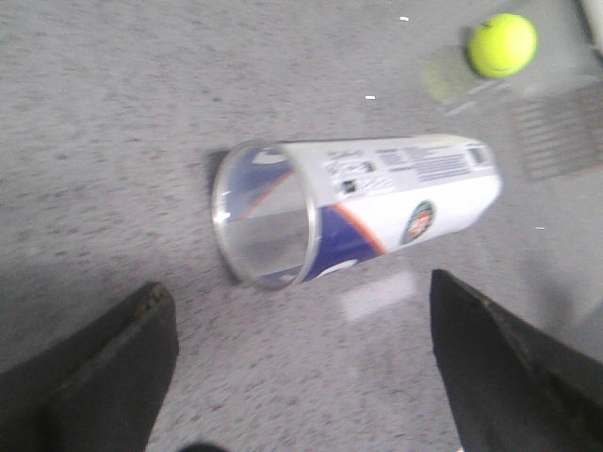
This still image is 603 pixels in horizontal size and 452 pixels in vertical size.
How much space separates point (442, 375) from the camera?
4.17 inches

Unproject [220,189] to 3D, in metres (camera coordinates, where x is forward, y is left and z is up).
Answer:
(0.247, 0.044, 0.008)

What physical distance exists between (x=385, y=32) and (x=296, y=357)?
0.299 meters

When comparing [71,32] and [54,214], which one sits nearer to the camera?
[54,214]

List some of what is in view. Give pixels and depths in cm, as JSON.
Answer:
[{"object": "tennis can", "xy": [363, 208], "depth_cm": 18.7}]

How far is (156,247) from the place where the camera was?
0.742 feet

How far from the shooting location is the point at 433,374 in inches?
13.42

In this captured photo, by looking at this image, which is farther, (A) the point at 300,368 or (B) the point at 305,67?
(B) the point at 305,67

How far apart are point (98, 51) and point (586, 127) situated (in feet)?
2.509

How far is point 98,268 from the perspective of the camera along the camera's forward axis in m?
0.206

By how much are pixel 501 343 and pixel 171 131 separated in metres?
0.206

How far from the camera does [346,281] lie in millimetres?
305

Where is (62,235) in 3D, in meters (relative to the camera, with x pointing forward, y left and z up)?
(0.200, 0.103, -0.013)

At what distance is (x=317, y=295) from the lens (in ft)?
0.938

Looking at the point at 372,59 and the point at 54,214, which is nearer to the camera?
the point at 54,214

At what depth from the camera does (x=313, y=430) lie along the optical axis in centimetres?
25.9

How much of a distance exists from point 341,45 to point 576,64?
0.635 metres

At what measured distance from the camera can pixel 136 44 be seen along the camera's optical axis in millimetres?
248
